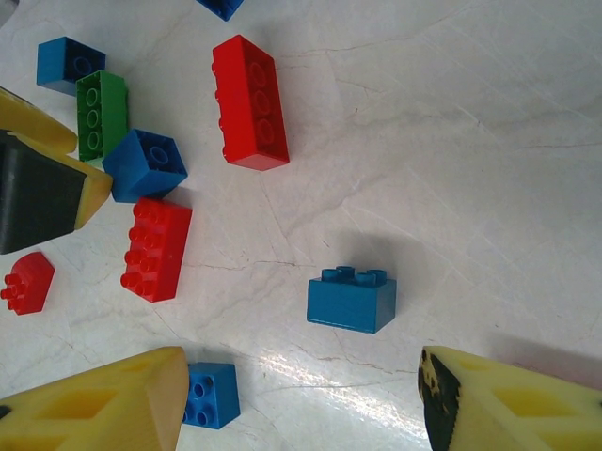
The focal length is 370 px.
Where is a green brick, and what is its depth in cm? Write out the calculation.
Pixel: (101, 91)
Opposite edges: (78, 118), (127, 116)
Apparent span = sqrt((127 - 78)**2 + (118 - 116)**2) = 49 px
Actual span ~ 3.8 cm
Distance = focal length * actual span / apparent span = 370 * 3.8 / 49 = 28.7 cm
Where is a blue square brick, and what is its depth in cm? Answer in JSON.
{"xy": [212, 404], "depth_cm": 21.1}
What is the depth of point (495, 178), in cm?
15.7
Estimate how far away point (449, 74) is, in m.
0.17
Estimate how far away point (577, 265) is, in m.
0.14
